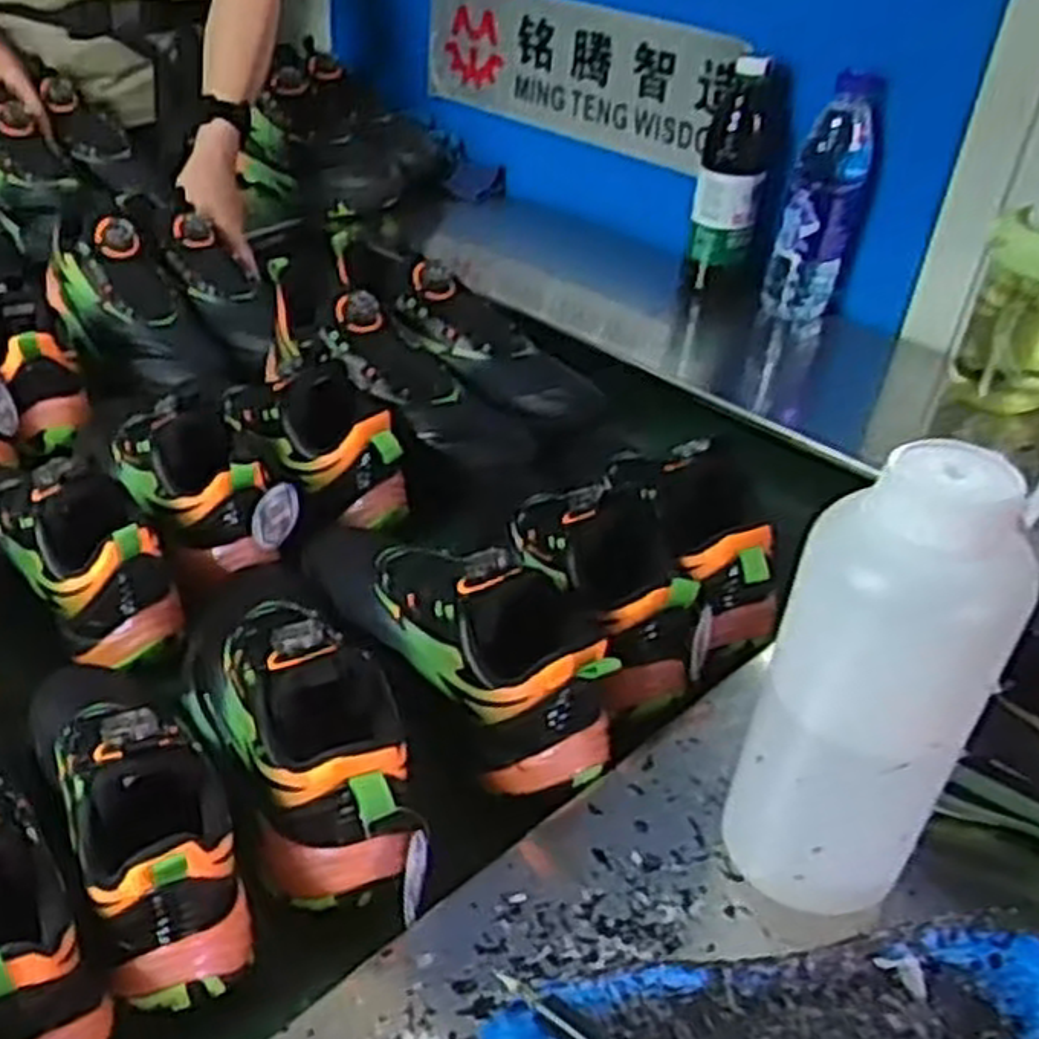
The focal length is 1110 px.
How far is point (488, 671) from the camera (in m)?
0.674
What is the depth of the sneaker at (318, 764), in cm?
65.9
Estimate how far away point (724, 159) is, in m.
1.053
